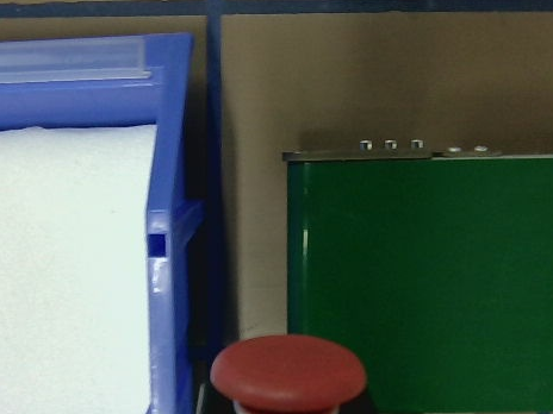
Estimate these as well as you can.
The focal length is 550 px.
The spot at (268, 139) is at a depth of 376mm.
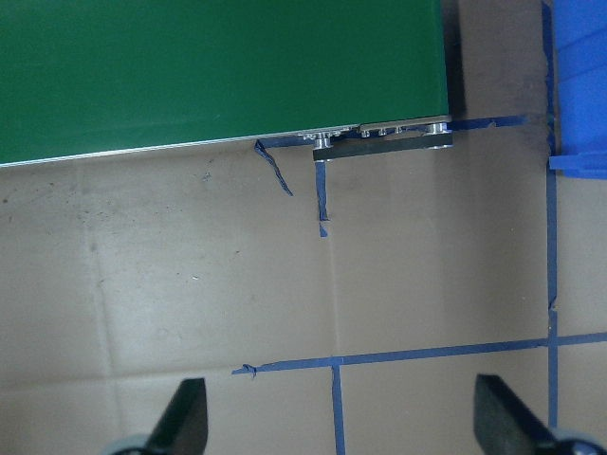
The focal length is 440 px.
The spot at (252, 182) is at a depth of 453mm.
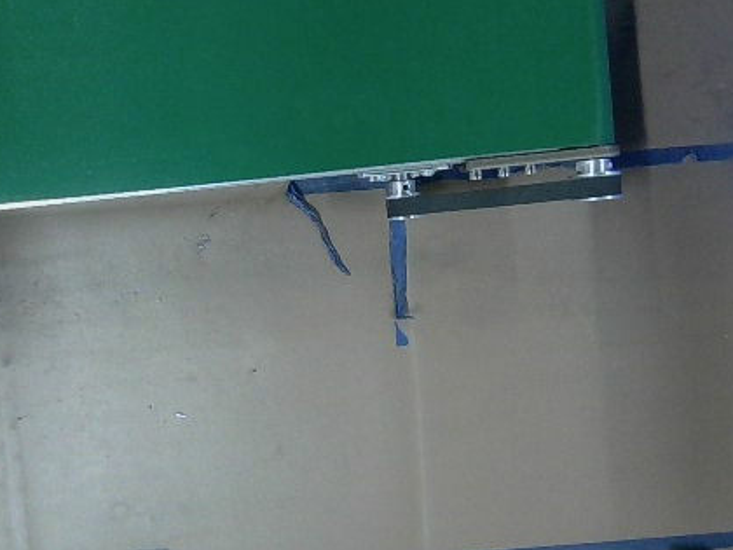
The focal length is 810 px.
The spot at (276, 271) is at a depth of 489mm.
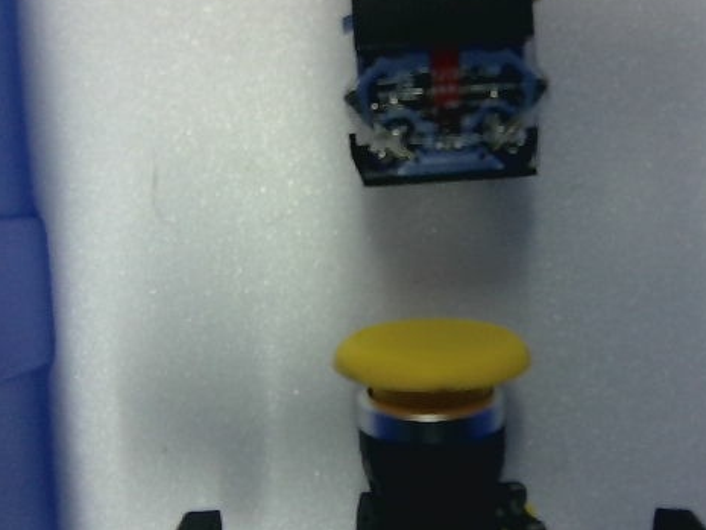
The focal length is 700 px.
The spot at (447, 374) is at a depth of 131mm.
